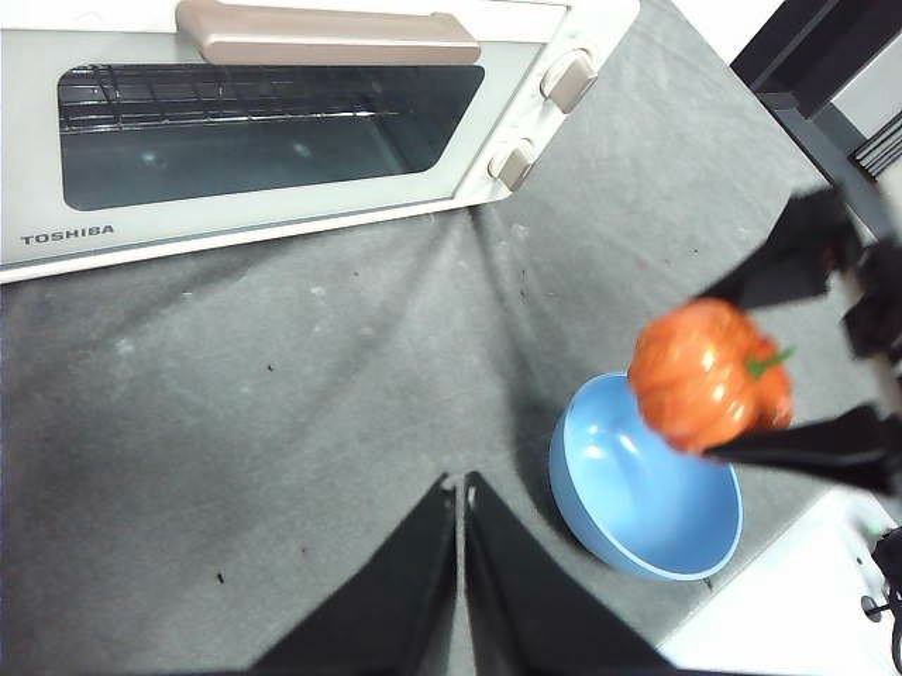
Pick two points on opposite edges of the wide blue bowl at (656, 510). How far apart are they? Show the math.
Real size ≈ 13.0 cm
Edge pixels: (559, 421), (724, 564)
Size in pixels = √((724 - 559)² + (564 - 421)²) = 218 px
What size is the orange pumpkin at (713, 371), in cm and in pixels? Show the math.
Real size ≈ 7.1 cm
Edge pixels: (636, 395), (778, 352)
Size in pixels = √((778 - 636)² + (395 - 352)²) = 148 px
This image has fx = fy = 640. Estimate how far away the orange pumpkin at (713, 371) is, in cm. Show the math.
Distance = focal length · real size / size in pixels = 640 · 7.1 / 148 = 30.7 cm
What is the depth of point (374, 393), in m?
0.412
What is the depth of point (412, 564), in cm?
8.5
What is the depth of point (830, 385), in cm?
64.3
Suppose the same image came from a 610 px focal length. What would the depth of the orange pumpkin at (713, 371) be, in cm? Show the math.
Distance = focal length · real size / size in pixels = 610 · 7.1 / 148 = 29.3 cm
